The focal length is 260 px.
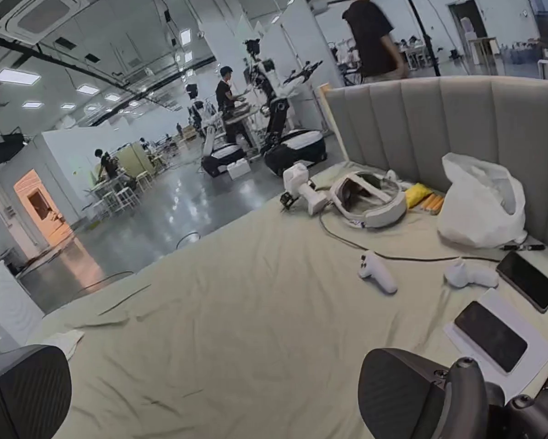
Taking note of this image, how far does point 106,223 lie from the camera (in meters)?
4.840

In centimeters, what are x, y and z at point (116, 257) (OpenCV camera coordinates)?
(-196.3, 48.8, 282.5)

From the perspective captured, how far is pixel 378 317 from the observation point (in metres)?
0.507

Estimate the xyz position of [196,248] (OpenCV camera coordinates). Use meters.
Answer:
(-0.335, 0.129, 1.091)

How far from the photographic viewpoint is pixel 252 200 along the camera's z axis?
8.840 ft

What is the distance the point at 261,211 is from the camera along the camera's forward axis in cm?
118.4

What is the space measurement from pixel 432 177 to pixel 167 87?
7.739 m

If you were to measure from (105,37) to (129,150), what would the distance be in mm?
3995

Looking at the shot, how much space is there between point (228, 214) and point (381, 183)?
1.902m

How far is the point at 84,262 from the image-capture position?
318.8 centimetres

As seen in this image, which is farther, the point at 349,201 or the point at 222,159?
the point at 222,159

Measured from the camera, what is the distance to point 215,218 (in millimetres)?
2652

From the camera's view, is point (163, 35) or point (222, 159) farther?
point (163, 35)

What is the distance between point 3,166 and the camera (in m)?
4.446

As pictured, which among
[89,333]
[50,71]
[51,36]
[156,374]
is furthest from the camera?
[50,71]

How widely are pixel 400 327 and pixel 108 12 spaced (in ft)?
27.286

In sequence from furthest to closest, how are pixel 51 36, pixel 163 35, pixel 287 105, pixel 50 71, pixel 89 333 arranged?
pixel 163 35 > pixel 50 71 > pixel 51 36 > pixel 287 105 > pixel 89 333

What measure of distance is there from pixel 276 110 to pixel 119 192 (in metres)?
4.509

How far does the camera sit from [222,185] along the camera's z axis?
142.50 inches

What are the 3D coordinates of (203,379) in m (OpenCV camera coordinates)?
(-0.143, 0.364, 0.500)

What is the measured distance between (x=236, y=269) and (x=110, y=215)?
596.5 cm

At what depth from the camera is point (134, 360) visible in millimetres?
593

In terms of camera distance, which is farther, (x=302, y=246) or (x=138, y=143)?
(x=138, y=143)
